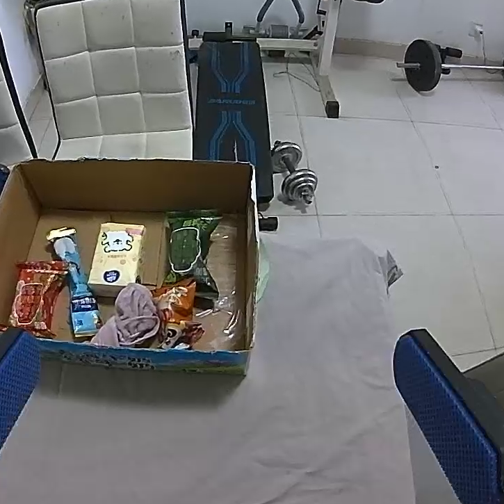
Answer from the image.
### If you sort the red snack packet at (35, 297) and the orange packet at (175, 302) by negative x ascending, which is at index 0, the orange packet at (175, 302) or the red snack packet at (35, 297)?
The orange packet

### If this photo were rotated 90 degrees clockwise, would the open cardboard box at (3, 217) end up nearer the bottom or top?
Top

